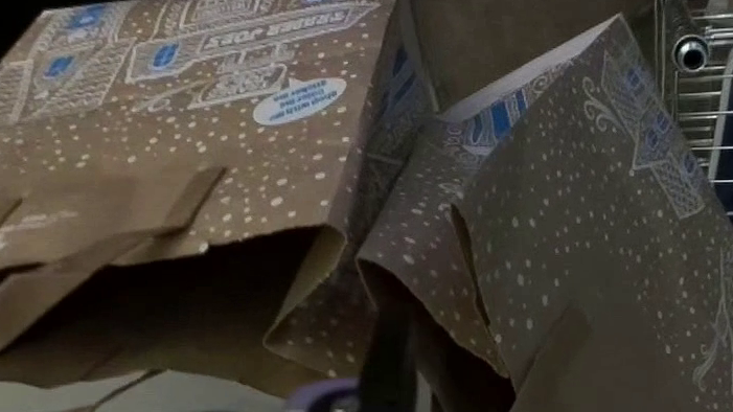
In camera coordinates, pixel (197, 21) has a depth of 48.3cm.
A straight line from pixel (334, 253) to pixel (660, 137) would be 21.9cm long.
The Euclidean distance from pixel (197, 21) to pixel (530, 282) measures 26.7cm.
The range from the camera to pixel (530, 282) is 33.3cm.
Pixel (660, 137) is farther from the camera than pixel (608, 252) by 5.9cm.
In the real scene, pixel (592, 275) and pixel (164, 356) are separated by 20.8cm, point to point.
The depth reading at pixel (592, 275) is 36.0cm.
